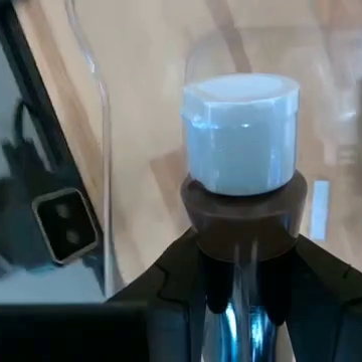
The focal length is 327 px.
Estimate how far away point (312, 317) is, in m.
0.071
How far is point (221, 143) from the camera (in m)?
0.075
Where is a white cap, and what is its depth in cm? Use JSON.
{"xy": [241, 136], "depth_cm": 7.3}
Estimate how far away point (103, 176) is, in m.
0.234
